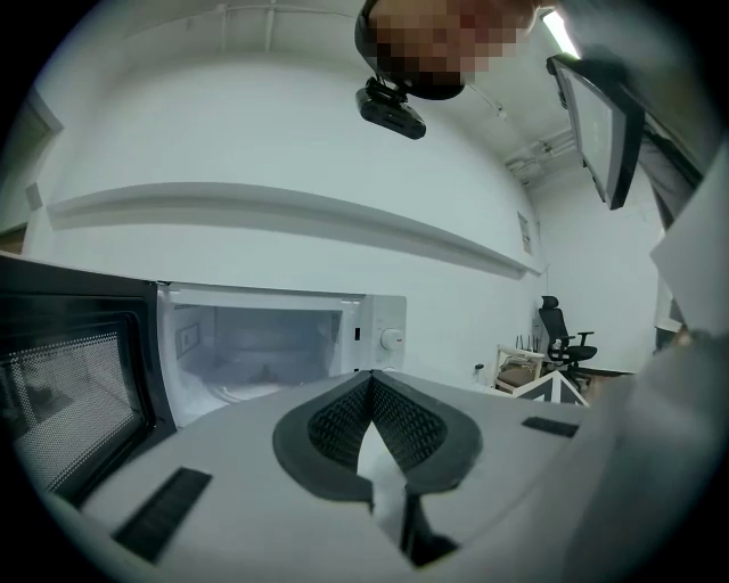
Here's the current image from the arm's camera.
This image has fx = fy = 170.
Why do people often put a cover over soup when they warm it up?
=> A cover keeps the soup from splattering as it heats.
Range to the spot at (491, 273) (metres)?
=> 1.44 m
does the spot at (437, 256) exceed 2 m in distance from the camera
=> No
What's the depth of the white microwave located at (268, 349) in this frame (metres)?
=> 0.44 m
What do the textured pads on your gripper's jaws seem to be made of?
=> They seem to be made of rubber or a soft plastic.
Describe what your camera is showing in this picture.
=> A gripper with dark textured jaws is in front of an open, empty-looking microwave in a white-walled room, with an office chair in the background.
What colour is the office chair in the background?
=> The office chair is black.
